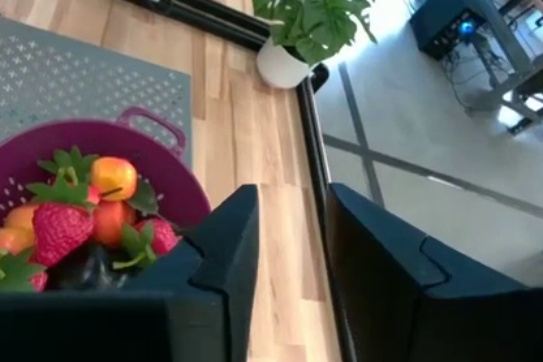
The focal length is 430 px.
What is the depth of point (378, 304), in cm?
7.4
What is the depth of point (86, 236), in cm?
24.6
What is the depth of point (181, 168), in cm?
31.0
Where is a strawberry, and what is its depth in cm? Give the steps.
Position in the image: (61, 222)
Endpoints: (59, 176), (66, 255)
Size in the image = √((66 - 59)² + (255 - 176)²) = 79 px
Real size ≈ 4.7 cm
Depth = focal length × real size / size in the image = 430 × 4.7 / 79 = 25.6 cm
